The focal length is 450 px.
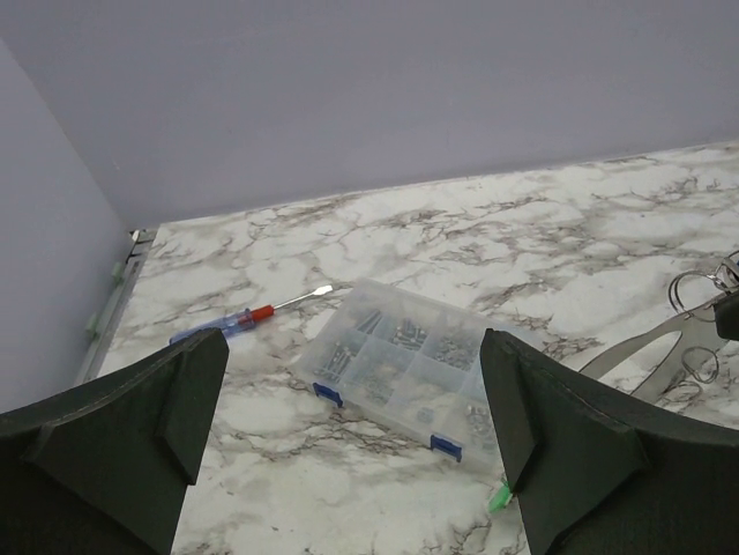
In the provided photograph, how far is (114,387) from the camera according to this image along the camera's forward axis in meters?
0.092

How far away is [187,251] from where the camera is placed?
0.650m

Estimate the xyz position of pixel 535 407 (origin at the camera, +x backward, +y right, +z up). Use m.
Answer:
(-0.105, 0.038, -0.029)

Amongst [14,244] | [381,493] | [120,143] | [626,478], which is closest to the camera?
[626,478]

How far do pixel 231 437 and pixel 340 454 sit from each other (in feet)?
0.361

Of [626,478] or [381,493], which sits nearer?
[626,478]

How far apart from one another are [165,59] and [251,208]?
0.761ft

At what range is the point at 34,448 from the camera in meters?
0.066

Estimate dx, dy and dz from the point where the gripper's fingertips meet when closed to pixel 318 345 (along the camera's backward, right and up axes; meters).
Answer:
(-0.294, -0.047, -0.042)

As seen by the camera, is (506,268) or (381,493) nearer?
(381,493)

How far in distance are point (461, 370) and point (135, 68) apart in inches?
21.18

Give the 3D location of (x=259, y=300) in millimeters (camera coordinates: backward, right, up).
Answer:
(-563, -142, -21)

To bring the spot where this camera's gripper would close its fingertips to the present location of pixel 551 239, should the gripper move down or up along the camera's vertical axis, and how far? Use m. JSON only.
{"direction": "up", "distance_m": 0.074}

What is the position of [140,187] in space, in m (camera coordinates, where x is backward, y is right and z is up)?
(-0.678, -0.352, 0.143)

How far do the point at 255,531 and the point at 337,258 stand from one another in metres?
0.334

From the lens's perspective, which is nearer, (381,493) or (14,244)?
(381,493)

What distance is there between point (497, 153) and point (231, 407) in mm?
517

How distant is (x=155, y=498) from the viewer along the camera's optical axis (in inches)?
4.03

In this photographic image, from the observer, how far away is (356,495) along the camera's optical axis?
383mm

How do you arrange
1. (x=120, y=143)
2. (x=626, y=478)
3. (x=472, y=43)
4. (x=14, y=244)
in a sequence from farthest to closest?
(x=120, y=143) → (x=472, y=43) → (x=14, y=244) → (x=626, y=478)

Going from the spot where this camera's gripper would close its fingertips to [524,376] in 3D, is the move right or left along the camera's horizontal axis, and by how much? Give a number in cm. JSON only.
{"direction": "right", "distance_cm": 4.4}

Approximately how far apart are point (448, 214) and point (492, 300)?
17.0cm

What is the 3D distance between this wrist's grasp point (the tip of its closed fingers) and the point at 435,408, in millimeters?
261

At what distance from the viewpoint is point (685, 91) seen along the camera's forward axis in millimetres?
638

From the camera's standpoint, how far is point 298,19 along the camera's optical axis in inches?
21.24

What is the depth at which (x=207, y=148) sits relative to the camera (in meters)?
0.647

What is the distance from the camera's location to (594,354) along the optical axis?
0.451 meters
